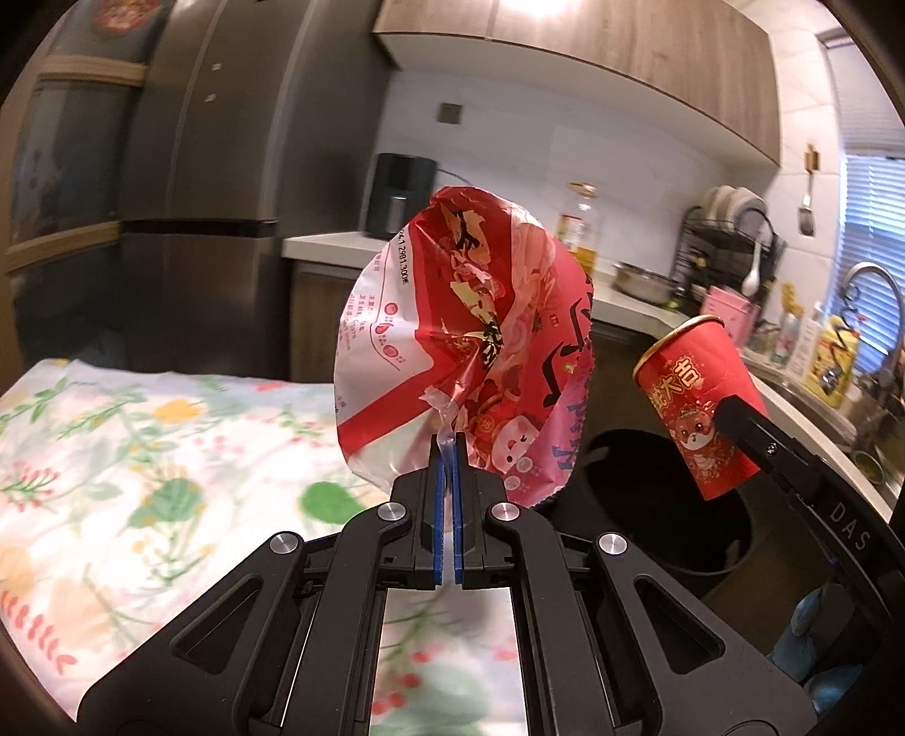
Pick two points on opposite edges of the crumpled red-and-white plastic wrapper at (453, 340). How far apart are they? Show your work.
Actual size: about 10.5 cm
Edge pixels: (339, 327), (594, 358)
Apparent size = sqrt((594 - 339)^2 + (358 - 327)^2) = 257 px
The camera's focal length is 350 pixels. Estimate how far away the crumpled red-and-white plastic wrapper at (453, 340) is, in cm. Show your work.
Depth = focal length * actual size / apparent size = 350 * 10.5 / 257 = 14.3 cm
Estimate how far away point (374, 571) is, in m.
0.060
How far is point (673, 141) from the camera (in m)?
1.012
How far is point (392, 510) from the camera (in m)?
0.079
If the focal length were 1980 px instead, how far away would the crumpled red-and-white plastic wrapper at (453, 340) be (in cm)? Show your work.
Depth = focal length * actual size / apparent size = 1980 * 10.5 / 257 = 80.9 cm
